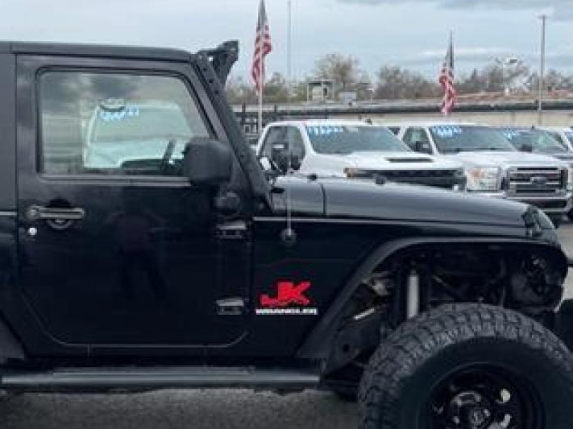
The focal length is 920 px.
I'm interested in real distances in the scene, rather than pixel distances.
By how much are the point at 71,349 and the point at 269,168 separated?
1442 mm

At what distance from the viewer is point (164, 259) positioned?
12.8 ft

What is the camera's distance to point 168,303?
3.96 metres

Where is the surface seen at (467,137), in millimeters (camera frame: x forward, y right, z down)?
(16651, 3113, -1322)

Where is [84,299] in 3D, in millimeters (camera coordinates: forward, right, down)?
(3893, -873, 364)

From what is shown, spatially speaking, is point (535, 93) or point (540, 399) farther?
point (535, 93)

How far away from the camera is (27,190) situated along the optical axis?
380cm

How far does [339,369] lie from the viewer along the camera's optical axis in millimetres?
4544

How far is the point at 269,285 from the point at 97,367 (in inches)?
33.9

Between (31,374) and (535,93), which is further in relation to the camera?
(535,93)

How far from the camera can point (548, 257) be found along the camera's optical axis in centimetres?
435

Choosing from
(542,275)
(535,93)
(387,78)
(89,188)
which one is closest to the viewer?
(89,188)

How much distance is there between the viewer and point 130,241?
3.87m

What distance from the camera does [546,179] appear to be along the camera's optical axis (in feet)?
49.9

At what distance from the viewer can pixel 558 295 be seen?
4559 mm

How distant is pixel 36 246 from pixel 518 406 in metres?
2.19

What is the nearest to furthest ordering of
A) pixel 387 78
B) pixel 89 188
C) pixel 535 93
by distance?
pixel 89 188, pixel 535 93, pixel 387 78

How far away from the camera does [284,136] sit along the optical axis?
14.9 meters

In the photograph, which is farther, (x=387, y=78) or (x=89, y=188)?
(x=387, y=78)

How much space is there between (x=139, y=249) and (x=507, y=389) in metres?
1.69

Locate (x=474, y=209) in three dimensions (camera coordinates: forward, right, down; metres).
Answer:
(4.22, 0.82, -0.02)

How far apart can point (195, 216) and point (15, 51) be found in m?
1.05

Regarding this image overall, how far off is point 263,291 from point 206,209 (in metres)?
0.45
